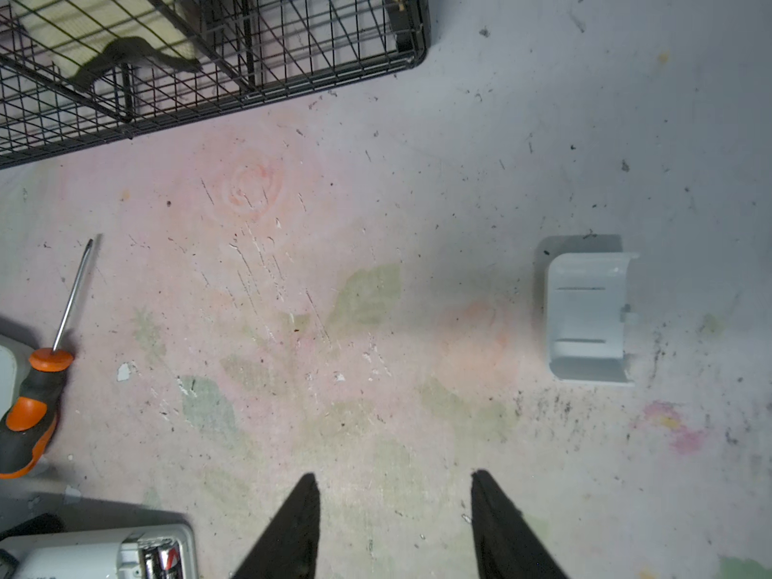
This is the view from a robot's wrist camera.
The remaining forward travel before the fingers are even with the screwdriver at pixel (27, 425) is 9 cm.
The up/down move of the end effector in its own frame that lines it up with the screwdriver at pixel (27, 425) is 7 cm down.
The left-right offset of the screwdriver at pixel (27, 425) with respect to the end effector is 23 cm left.
